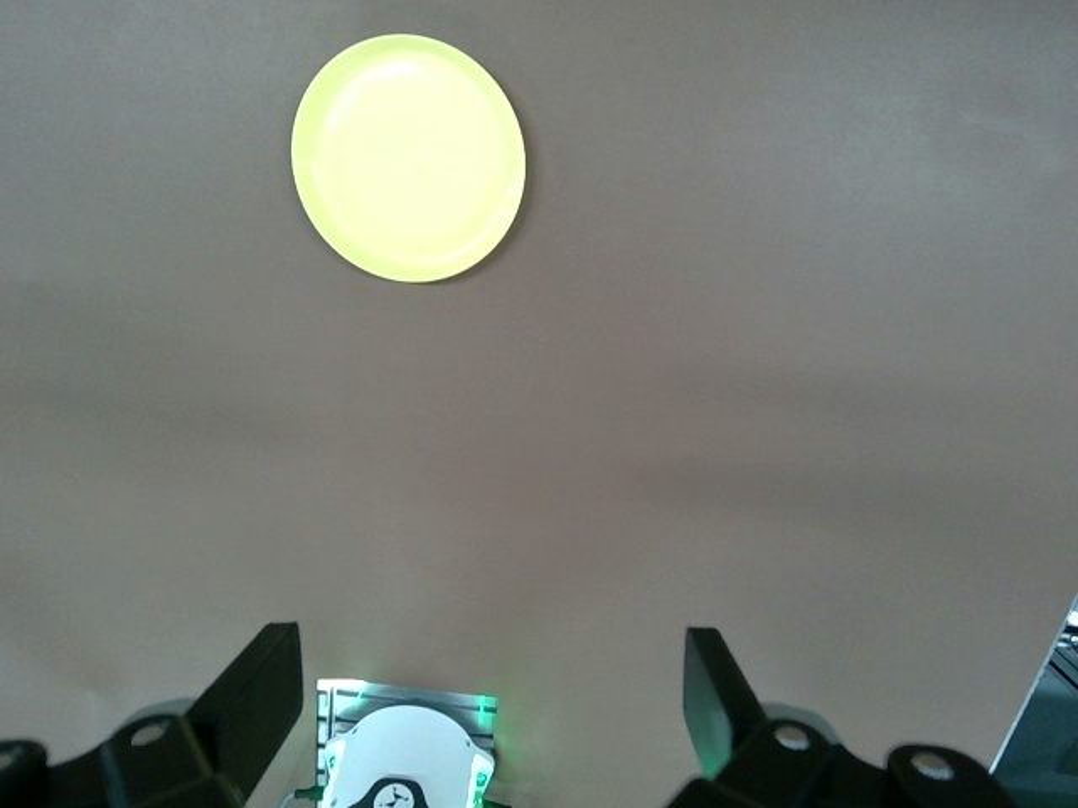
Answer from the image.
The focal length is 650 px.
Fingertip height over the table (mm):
430
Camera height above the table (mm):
566
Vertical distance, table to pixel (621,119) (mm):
0
